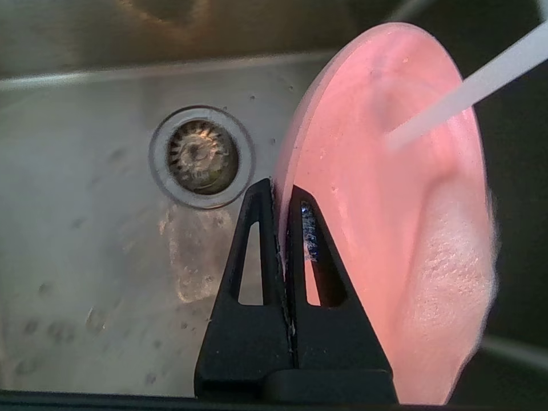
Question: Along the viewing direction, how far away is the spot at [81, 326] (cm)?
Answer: 35.3 centimeters

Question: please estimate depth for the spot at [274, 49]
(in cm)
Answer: 44.3 centimeters

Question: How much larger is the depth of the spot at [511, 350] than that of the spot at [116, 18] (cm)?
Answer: 8.0 centimeters

